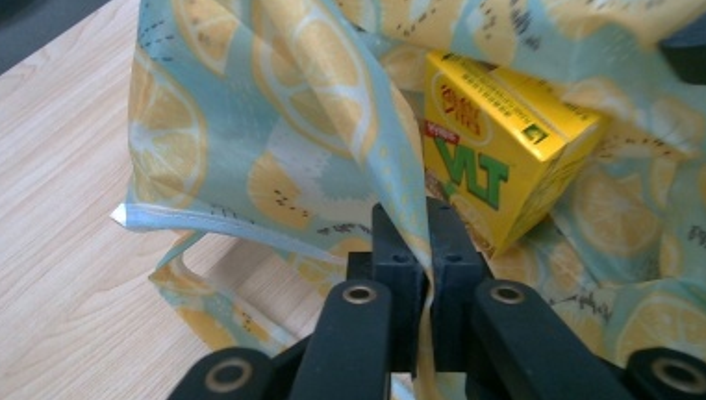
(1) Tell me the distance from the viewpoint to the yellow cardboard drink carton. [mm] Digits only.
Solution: 158
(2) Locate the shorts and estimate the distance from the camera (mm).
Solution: not in this picture
